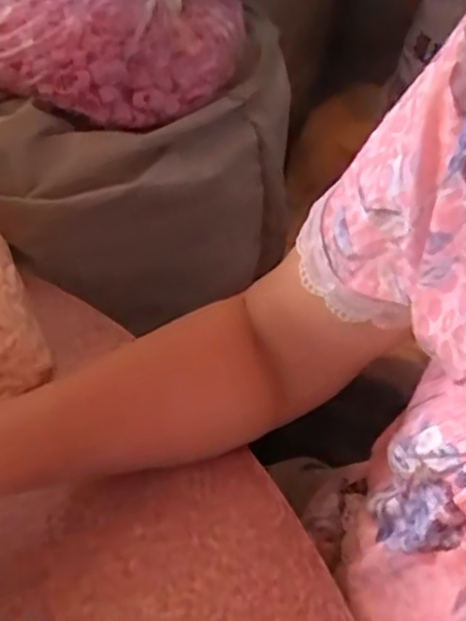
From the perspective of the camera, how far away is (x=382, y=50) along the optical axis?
122.0 cm

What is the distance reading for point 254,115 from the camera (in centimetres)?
68.0

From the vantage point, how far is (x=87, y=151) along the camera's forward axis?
0.571 metres

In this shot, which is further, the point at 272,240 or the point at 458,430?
the point at 272,240

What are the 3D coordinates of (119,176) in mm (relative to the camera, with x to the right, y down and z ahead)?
(-97, -114, 582)

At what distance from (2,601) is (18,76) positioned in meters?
0.414

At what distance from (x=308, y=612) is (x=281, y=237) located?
1.664 feet

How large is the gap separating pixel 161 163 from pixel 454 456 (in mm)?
388

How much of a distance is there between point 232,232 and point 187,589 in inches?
15.88

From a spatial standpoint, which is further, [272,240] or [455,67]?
[272,240]

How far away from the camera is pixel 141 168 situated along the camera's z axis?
59.1 centimetres

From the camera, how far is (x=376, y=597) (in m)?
0.353

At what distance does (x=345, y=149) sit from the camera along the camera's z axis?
1.288 metres

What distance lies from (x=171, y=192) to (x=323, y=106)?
70.9 cm

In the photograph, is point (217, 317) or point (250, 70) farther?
point (250, 70)

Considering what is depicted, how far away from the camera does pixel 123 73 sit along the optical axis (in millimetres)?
574

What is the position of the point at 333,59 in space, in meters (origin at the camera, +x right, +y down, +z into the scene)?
(0.171, -0.428, 1.181)

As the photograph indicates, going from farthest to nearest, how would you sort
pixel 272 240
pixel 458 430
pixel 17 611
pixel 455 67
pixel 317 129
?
pixel 317 129, pixel 272 240, pixel 17 611, pixel 458 430, pixel 455 67

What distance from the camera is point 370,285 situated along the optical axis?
1.083ft

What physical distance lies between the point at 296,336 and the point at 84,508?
152mm

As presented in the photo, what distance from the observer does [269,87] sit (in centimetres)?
71.0

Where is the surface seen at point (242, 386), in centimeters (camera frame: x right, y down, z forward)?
(0.5, 4.3, 38.8)

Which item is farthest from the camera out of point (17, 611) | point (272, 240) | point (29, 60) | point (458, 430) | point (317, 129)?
point (317, 129)
